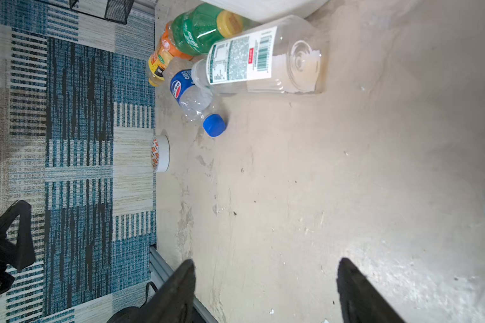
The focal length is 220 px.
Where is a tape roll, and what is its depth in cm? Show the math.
Pixel: (161, 153)
Edge pixels: (160, 135), (160, 172)
Size in the image = 172 - 135 = 37 px
Physical size ≈ 9.0 cm
Distance from the camera = focal length * physical size / size in the image = 220 * 9.0 / 37 = 53.5 cm
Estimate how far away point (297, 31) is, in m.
0.173
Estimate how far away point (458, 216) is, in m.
0.132
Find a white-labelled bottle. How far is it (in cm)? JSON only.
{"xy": [254, 57], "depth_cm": 18.5}
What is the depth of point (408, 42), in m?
0.152
